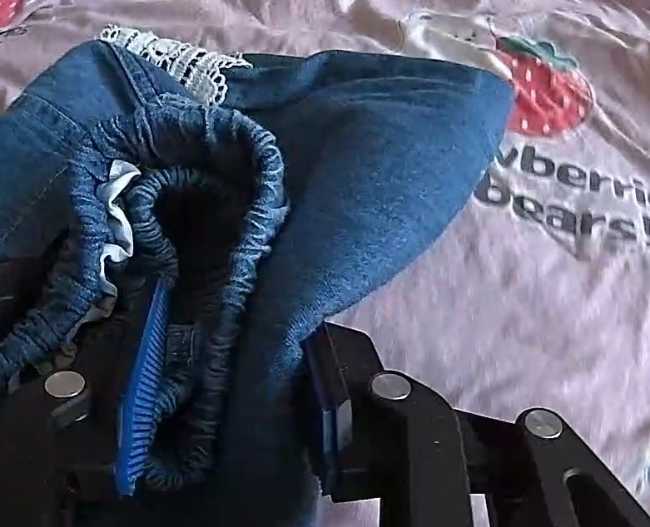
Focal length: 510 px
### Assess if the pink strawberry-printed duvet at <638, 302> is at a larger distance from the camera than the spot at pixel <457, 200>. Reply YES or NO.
YES

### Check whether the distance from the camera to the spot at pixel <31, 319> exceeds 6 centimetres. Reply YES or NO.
YES

